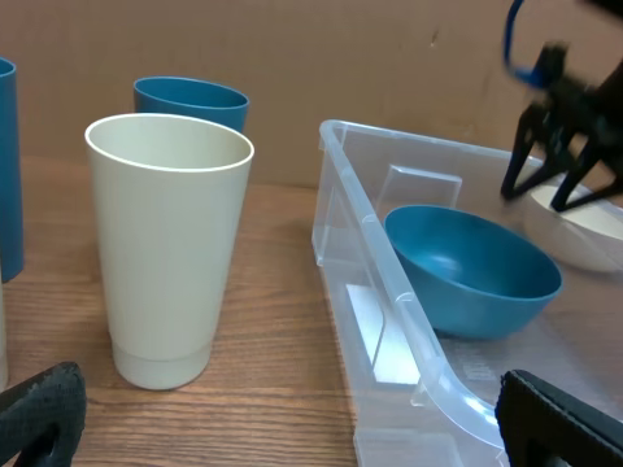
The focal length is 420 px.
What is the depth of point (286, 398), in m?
0.300
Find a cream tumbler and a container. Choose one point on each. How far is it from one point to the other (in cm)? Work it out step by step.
Cream tumbler: pixel (156, 315), depth ≈ 24.6 cm
Container: pixel (614, 343), depth ≈ 36.4 cm
Offset across the image ≈ 36.3 cm
Depth offset = 36.4 - 24.6 = 11.8 cm
Straight-line distance = sqrt(offset across the image^2 + depth offset^2) = sqrt(36.3^2 + 11.8^2) = 38.2 cm
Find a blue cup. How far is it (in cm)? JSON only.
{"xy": [156, 99], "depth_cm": 29.9}
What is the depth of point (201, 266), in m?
0.237
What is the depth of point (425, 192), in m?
0.502
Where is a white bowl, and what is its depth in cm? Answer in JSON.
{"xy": [595, 240], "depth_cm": 39.5}
